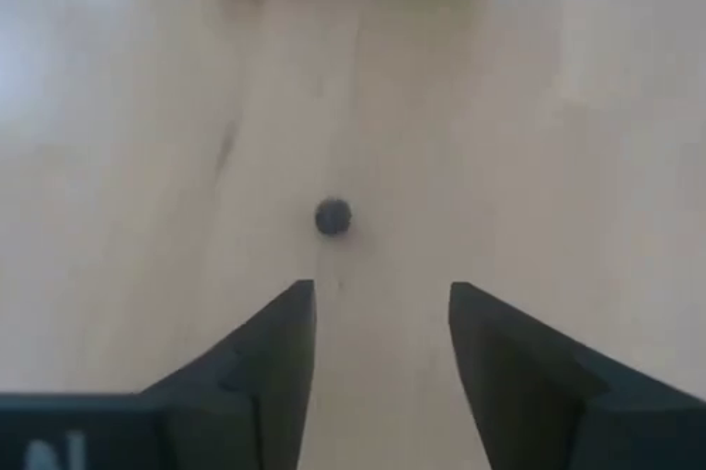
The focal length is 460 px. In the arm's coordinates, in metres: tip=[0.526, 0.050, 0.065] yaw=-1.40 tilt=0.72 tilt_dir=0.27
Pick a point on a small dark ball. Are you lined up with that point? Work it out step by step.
Small dark ball: at (331, 215)
Where the gripper would land if it went straight down: (379, 351)
Gap right in the picture ≈ -0.019 m
Gap up in the picture ≈ 0.056 m
Picture right, in the arm's axes = (cos(yaw), sin(yaw)) = (cos(-1.40), sin(-1.40)) = (0.170, -0.985)
Picture up, in the arm's axes = (-sin(yaw), cos(yaw)) = (0.985, 0.170)
Move = gap right × picture right + gap up × picture up = -0.019 × (0.170, -0.985) + 0.056 × (0.985, 0.170) = (0.052, 0.028) m
Goal = tip + move = (0.526, 0.050) + (0.052, 0.028) = (0.578, 0.078) m
Length of the move = √(0.052² + 0.028²) = 0.059 m
Lined up (within 0.02 m)? 0.059 ≥ 0.02, so no
